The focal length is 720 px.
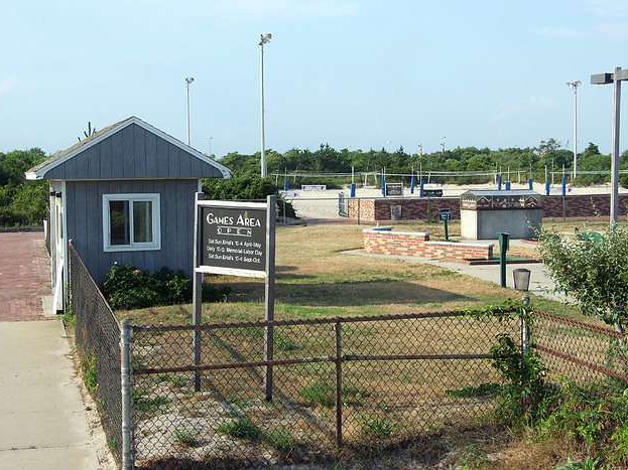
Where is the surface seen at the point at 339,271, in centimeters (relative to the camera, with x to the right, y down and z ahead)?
(67, 96, 1897)

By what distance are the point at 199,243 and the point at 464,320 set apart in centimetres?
552

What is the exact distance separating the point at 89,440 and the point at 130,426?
1409 mm

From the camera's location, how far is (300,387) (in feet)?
25.0

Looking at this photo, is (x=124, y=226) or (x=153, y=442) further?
(x=124, y=226)

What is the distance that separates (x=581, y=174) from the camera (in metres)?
74.1

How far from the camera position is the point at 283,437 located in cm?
603

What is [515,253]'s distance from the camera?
22438 mm

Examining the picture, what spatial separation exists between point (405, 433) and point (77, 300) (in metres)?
6.25

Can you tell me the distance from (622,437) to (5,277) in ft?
54.5

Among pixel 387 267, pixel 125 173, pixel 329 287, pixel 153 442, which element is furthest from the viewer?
pixel 387 267

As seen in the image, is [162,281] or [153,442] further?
[162,281]

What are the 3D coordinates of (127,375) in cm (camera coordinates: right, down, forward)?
(-140, 106, 538)

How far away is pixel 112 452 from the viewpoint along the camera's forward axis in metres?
6.13

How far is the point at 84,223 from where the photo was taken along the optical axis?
13.0m

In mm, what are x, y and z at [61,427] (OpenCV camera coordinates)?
(-2422, 1850, 6871)

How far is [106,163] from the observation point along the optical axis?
12.8 metres

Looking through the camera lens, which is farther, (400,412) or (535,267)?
(535,267)

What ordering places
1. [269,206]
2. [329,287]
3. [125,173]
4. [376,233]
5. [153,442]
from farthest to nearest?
1. [376,233]
2. [329,287]
3. [125,173]
4. [269,206]
5. [153,442]

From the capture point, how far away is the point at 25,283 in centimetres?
1734

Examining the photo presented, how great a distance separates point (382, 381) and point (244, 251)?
2077 millimetres

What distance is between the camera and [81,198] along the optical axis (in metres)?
12.9

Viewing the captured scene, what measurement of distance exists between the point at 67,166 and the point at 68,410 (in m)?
6.24
